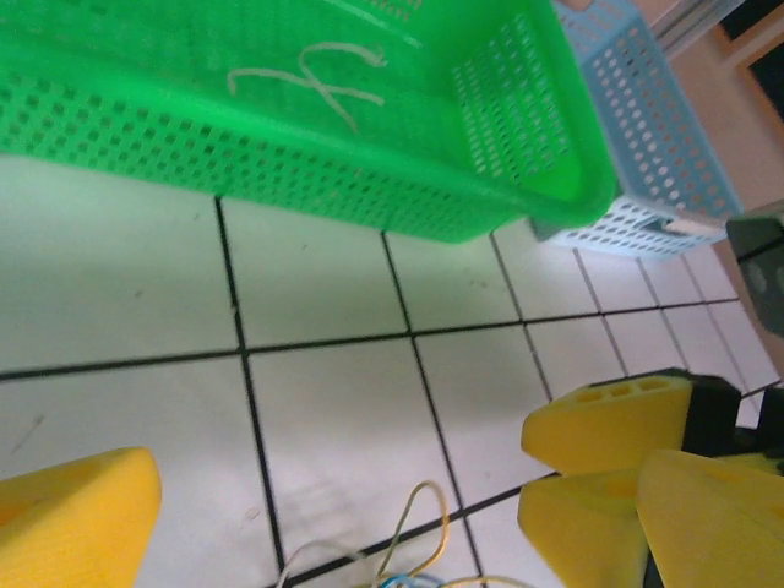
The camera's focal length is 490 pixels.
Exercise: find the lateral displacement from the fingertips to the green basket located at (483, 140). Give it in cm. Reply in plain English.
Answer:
In the left-right direction, the green basket located at (483, 140) is displaced from the claw by 6.6cm to the right.
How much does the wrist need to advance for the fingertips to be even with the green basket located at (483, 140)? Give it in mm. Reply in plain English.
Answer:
Along the tool axis, the green basket located at (483, 140) sits beyond the tool tip by 302mm.
